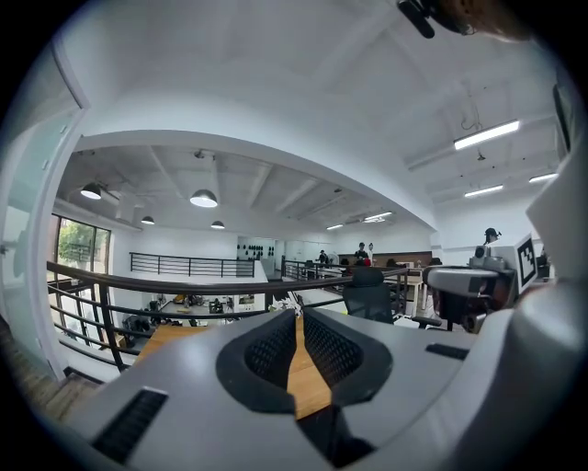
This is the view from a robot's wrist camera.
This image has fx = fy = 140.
(1) which one is more distant the point at (326,120) or the point at (193,298)
A: the point at (326,120) B: the point at (193,298)
Solution: B: the point at (193,298)
(2) which one is more distant the point at (206,130) or the point at (341,127)
A: the point at (206,130) B: the point at (341,127)
Solution: B: the point at (341,127)
(3) which one is more distant the point at (255,202) or the point at (381,160)
A: the point at (255,202) B: the point at (381,160)
Solution: A: the point at (255,202)
